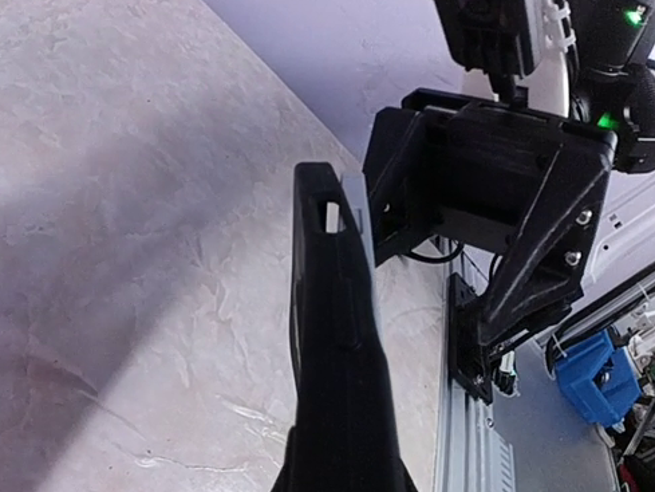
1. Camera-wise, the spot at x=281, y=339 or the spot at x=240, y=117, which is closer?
the spot at x=281, y=339
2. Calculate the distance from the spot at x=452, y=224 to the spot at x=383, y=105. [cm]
47.9 cm
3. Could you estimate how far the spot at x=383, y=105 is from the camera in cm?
65.3 cm
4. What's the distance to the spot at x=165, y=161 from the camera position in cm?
32.2 cm
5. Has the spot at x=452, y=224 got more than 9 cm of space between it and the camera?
yes
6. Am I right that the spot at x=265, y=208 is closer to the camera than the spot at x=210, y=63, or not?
yes
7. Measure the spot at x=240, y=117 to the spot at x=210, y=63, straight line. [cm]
8.1 cm
